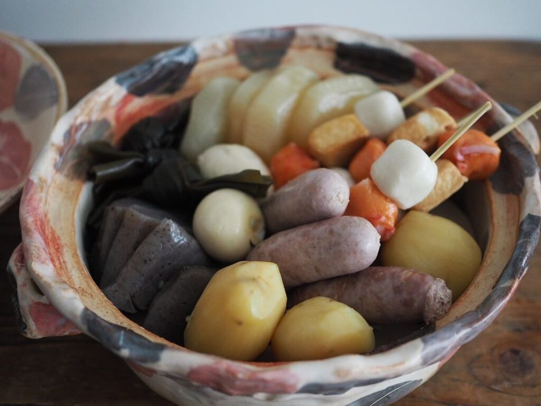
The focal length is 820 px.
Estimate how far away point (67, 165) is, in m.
0.54
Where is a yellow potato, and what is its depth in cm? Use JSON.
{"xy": [238, 312], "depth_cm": 45.0}
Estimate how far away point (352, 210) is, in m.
0.52
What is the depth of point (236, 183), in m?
0.54
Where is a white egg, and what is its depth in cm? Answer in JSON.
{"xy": [228, 224], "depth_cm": 51.9}
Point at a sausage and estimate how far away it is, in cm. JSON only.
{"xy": [383, 294], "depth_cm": 47.4}
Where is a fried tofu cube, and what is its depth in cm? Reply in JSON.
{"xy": [424, 128], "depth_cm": 54.3}
